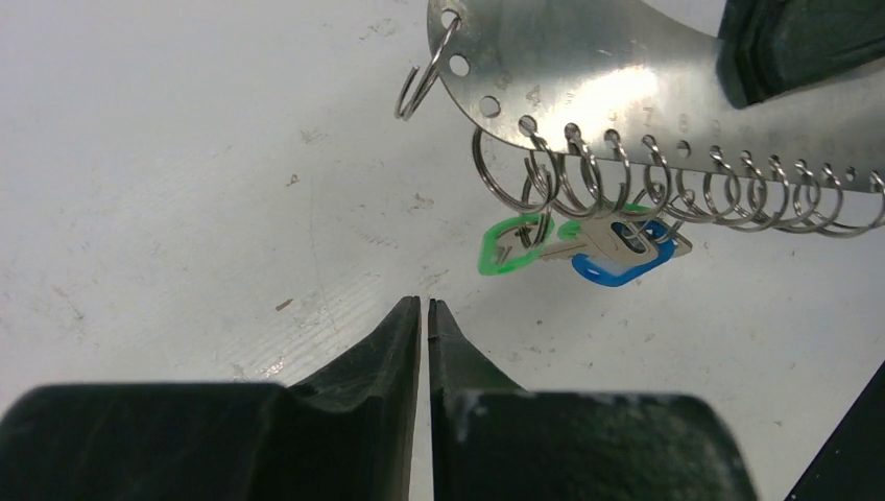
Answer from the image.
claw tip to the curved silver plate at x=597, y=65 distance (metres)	0.088
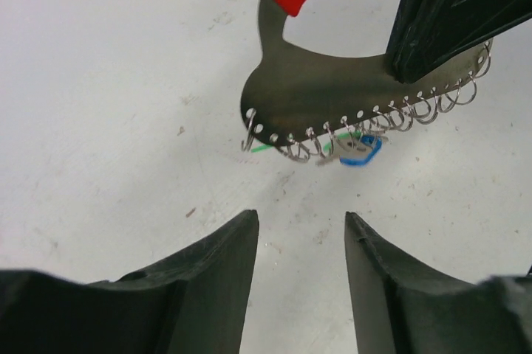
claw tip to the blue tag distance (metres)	0.243
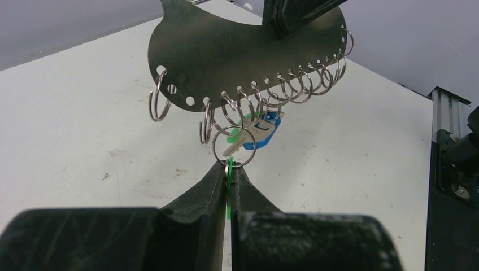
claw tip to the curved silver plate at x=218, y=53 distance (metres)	0.066
